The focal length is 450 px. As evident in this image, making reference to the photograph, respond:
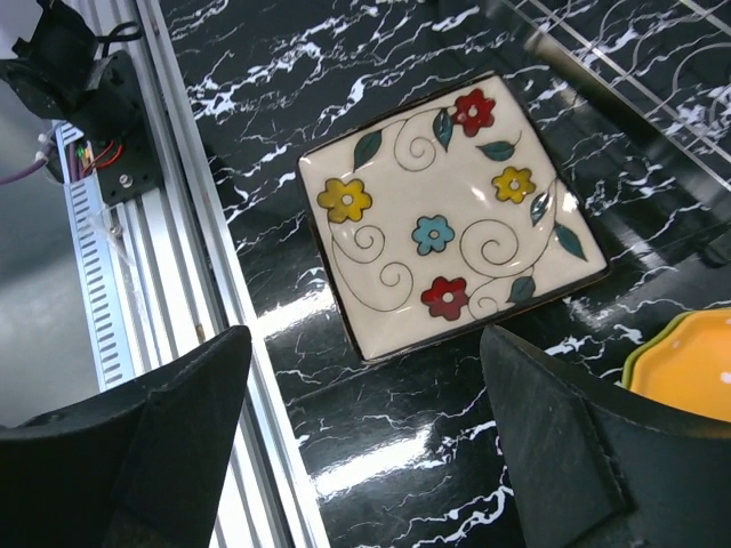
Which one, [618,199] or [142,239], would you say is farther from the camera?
[142,239]

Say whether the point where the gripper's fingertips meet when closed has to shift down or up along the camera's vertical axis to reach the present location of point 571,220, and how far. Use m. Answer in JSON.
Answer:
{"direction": "up", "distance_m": 0.066}

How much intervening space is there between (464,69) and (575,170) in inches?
5.97

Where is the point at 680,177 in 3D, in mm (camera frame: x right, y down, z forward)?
(263, -86, 374)

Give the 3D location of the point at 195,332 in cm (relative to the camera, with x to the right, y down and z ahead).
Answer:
(-16.6, 5.1, 42.5)

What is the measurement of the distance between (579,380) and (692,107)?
0.414 m

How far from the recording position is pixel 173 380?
0.097m

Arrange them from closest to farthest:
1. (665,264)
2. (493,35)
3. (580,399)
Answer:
(580,399)
(665,264)
(493,35)

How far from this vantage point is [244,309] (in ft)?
1.385

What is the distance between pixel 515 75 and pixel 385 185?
0.172m

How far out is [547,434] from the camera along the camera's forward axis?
0.095 meters

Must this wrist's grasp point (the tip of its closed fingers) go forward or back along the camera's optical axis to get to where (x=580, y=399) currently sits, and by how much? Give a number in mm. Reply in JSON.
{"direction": "back", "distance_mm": 65}

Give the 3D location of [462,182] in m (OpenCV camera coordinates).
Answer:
(0.080, -0.084, 0.390)

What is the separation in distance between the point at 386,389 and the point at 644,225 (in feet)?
0.840

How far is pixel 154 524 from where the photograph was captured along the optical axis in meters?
0.084

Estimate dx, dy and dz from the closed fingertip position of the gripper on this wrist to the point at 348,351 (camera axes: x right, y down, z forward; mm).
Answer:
(-17, 44, 244)

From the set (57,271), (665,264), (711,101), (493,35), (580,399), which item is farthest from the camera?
(57,271)

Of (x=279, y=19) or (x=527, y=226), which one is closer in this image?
(x=527, y=226)

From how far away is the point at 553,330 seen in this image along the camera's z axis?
36.3cm

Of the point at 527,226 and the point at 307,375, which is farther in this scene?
the point at 307,375

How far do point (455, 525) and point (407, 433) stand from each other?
7.6 centimetres

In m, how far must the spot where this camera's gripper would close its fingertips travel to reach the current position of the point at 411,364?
0.238

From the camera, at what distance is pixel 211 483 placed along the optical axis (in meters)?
0.113

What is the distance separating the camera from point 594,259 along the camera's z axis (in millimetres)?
340

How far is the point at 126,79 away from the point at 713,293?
24.97 inches

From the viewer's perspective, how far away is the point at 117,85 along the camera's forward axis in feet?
1.703

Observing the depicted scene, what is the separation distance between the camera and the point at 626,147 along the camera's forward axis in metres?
0.391
